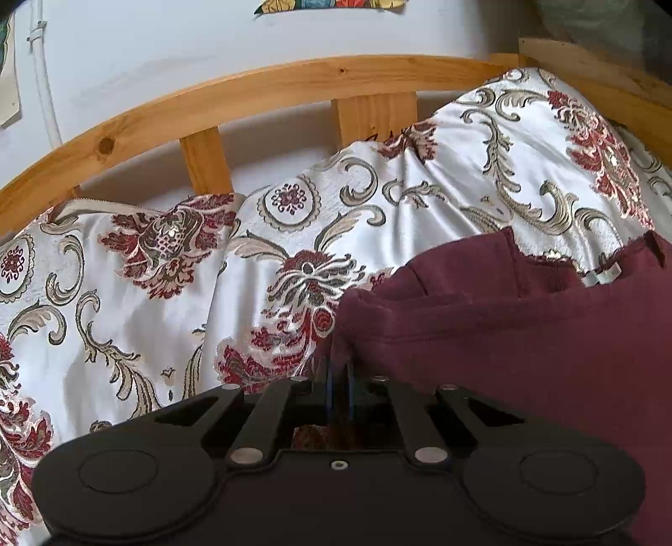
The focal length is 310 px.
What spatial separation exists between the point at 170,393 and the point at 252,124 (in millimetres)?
307

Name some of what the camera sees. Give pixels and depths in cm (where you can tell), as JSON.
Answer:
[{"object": "glossy white bedspread", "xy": [159, 303], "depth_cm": 25.0}, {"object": "white wall", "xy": [167, 42]}]

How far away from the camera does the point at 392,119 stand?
37.3 cm

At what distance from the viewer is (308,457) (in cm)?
6.1

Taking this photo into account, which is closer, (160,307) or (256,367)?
(256,367)

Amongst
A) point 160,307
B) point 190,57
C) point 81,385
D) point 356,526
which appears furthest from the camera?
point 190,57

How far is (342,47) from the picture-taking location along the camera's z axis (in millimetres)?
350

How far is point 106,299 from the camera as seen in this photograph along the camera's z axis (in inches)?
9.51

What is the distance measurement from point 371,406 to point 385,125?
1.243 feet

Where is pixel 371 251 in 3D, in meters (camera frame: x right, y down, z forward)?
(0.024, -0.030, 0.242)

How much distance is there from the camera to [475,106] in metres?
0.311

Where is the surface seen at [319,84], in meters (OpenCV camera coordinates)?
(-0.023, -0.242, 0.314)

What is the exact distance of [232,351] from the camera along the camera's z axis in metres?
0.197

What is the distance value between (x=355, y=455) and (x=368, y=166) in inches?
12.43

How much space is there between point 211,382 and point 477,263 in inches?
7.43

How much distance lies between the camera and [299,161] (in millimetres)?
384

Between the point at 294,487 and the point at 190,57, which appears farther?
the point at 190,57

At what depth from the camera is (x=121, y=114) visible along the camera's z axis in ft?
0.803
